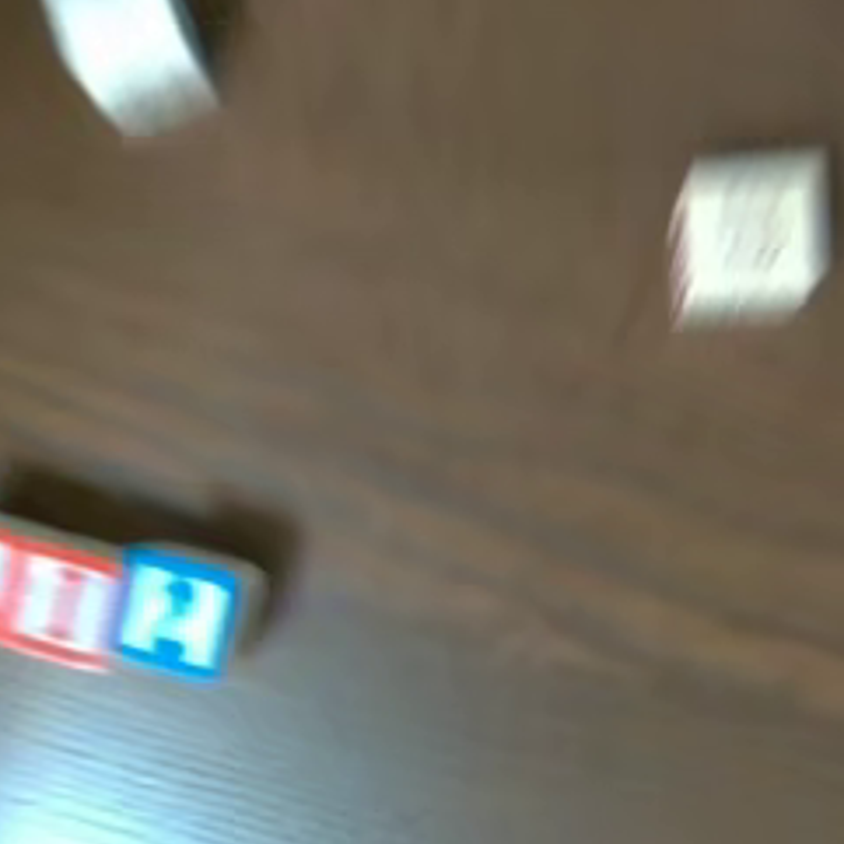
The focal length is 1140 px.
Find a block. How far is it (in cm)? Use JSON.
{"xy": [754, 194], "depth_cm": 27.5}
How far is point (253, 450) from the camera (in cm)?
32.7
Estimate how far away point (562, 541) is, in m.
0.314
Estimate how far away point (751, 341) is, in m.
0.304
